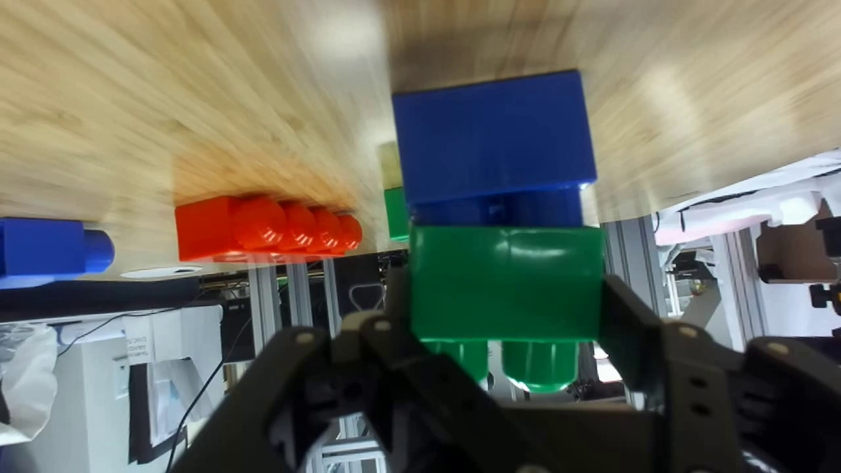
Please tell me how long the green block located at [527, 296] is. Somewhere around 2.3 inches.
Need to know the nearer one: the red block located at [234, 230] or the blue block located at [495, 135]. The blue block sits closer.
Does the blue block located at [495, 135] fit in 0.6 inches of space side to side? True or false? false
